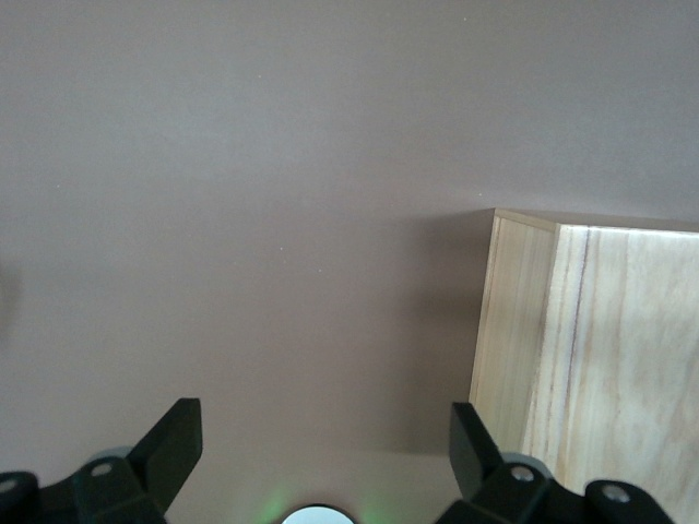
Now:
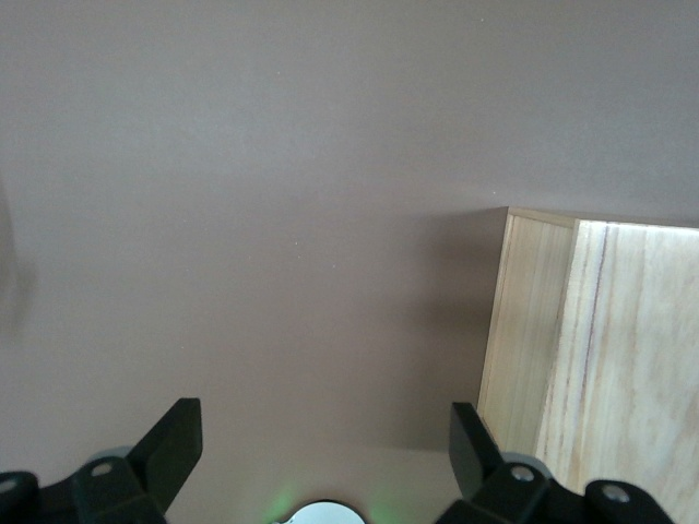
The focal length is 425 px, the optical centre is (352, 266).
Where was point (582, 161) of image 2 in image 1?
[569, 161]
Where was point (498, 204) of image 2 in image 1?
[485, 206]
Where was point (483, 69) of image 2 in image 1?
[467, 70]
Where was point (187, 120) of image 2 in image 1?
[169, 127]
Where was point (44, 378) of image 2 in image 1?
[34, 386]
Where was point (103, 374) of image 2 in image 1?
[92, 382]
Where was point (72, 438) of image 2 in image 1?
[64, 445]
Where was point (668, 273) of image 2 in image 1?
[652, 277]
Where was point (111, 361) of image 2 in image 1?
[101, 369]
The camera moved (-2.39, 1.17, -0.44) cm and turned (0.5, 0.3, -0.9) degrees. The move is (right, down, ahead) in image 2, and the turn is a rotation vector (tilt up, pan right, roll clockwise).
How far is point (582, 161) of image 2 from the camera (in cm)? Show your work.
In image 1: (569, 161)
Lens distortion: small
With the camera's turn undone = (569, 161) rotated by (-0.5, -0.3, 0.9) degrees = (567, 169)
Disparity in x = 567 - 582 = -15 px
Pixels from centre = 567 - 352 = 215 px
Depth = (focal length * move right - pixels from centre * move ahead) / disparity = (425 * (-2.39) - 215 * (-0.44)) / (-15) = (-1015.75 - (-94.6)) / (-15) = -921.15 / (-15) = 61.4 cm
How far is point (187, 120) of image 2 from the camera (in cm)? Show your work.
In image 1: (169, 127)
Lens distortion: small
With the camera's turn undone = (169, 127) rotated by (-0.5, -0.3, 0.9) degrees = (169, 128)
Disparity in x = 169 - 187 = -18 px
Pixels from centre = 169 - 352 = -183 px
Depth = (focal length * move right - pixels from centre * move ahead) / disparity = (425 * (-2.39) - (-183) * (-0.44)) / (-18) = (-1015.75 - 80.52) / (-18) = -1096.27 / (-18) = 60.9 cm
